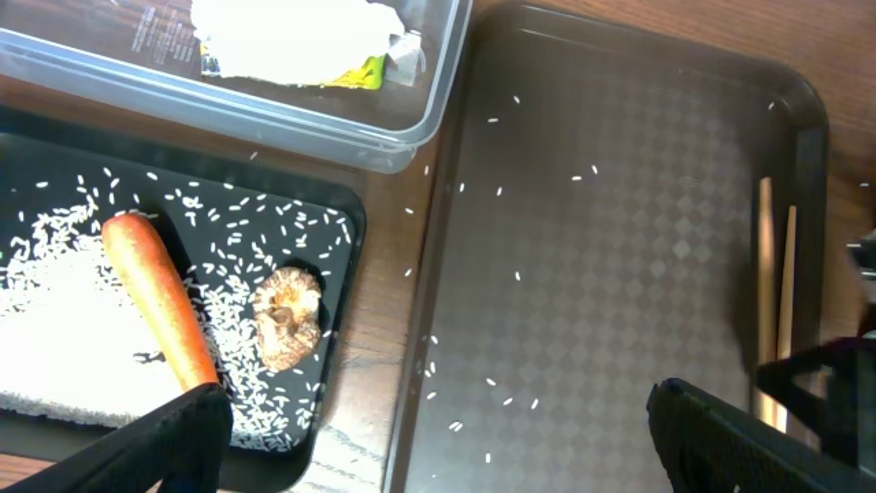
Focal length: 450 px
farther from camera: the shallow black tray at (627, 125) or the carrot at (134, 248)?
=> The shallow black tray lies farther out.
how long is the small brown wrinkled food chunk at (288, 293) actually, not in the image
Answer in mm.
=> It's about 62 millimeters long.
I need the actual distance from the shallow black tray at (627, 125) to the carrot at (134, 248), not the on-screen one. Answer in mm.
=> Estimated: 350 millimeters.
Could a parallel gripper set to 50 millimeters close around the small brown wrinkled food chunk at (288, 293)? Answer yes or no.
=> yes
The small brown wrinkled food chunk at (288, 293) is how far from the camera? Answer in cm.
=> The depth is 28.2 centimeters.
